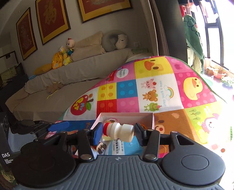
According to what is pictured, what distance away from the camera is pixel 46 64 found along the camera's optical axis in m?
1.503

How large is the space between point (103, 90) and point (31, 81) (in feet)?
6.496

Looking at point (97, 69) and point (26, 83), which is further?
point (26, 83)

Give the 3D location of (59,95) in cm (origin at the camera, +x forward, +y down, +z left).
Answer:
(112.6, -3.7, 67.3)

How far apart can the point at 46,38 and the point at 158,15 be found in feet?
5.796

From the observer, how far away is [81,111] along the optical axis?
0.529 meters

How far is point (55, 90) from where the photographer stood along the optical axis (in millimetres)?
1343

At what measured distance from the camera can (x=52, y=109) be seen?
912 mm

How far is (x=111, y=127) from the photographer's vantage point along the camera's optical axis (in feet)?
0.482

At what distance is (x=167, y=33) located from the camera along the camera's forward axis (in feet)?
2.581

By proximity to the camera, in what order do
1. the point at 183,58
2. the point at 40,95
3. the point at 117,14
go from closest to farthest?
1. the point at 183,58
2. the point at 117,14
3. the point at 40,95

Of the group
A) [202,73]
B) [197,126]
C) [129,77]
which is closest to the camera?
[197,126]

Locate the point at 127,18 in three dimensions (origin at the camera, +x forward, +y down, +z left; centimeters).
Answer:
(107.0, -98.8, -10.8)

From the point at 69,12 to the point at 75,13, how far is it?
0.136 meters

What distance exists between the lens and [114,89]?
544 millimetres

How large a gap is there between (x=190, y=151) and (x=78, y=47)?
1.538 m

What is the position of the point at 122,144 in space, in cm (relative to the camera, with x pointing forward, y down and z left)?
(29.0, 12.8, -1.3)

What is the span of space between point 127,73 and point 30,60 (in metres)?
2.320

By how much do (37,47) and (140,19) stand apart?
1.871 metres

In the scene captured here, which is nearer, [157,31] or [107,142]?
[107,142]

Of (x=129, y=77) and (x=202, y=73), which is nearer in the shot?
(x=129, y=77)

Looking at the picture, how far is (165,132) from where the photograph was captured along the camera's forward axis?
1.099ft

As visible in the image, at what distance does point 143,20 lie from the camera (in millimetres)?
1047
